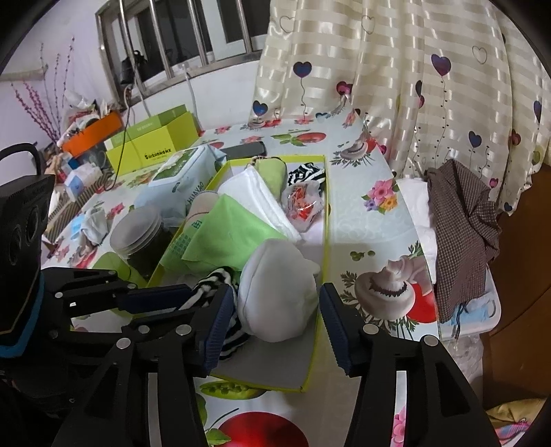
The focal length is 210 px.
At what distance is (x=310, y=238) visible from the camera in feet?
0.728

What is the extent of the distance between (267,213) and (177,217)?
12.1 cm

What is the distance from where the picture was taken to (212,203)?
0.699 feet

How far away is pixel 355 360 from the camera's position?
6.4 centimetres

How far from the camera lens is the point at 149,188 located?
251 mm

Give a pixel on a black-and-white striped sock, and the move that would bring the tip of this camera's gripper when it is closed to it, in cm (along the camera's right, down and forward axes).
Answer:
(212, 282), offset (-4.9, 0.1, 2.6)

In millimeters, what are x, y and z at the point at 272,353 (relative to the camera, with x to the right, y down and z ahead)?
(-1, 91, 143)

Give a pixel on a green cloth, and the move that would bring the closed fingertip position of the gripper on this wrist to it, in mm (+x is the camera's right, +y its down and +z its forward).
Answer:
(224,237), offset (-47, -33, 58)

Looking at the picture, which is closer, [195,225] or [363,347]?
[363,347]

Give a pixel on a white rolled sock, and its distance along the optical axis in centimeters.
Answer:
(279,296), 12.5 centimeters

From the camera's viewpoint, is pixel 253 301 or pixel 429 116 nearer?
pixel 253 301

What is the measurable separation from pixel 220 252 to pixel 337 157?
26.4 cm

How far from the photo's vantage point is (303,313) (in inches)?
5.10

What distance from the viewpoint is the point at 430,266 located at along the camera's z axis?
0.358 metres

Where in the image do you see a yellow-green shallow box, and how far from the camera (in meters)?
(311, 345), 0.143 meters

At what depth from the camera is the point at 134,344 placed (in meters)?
0.062

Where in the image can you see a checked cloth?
[461,220]

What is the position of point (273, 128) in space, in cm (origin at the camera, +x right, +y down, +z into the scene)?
(-0.2, -28.1, 51.5)

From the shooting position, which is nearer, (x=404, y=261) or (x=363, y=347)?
(x=363, y=347)

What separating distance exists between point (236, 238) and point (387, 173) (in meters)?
0.204

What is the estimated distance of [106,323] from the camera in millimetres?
176

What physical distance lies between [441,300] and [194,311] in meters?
0.464

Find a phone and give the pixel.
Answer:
[245,150]
